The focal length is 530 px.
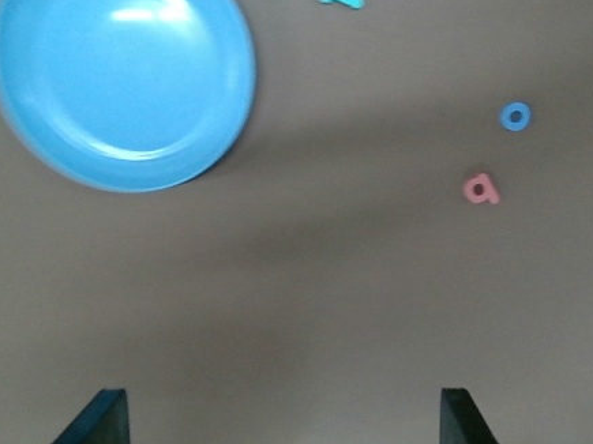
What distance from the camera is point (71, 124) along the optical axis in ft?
1.420

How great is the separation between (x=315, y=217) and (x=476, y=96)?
175mm

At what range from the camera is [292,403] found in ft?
1.775

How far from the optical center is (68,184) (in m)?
0.457

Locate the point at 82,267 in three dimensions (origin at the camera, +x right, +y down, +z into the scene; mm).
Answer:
(-192, 41, 483)

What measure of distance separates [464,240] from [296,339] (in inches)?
7.31

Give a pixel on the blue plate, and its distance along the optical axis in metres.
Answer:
(119, 60), 0.419 metres

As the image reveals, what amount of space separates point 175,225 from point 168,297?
0.235 feet

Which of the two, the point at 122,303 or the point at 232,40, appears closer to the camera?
the point at 232,40

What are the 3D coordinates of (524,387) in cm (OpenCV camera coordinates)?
(23.7, 17.2, 54.5)

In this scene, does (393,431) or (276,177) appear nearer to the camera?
(276,177)

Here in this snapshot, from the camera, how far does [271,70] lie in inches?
16.92

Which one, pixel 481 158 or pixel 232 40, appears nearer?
pixel 232 40

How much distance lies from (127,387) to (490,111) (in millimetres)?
428

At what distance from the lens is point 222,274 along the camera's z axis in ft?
1.608

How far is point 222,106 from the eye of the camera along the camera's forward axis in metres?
0.427

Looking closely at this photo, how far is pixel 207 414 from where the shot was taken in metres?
0.542

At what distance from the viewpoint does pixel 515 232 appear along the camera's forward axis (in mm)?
486
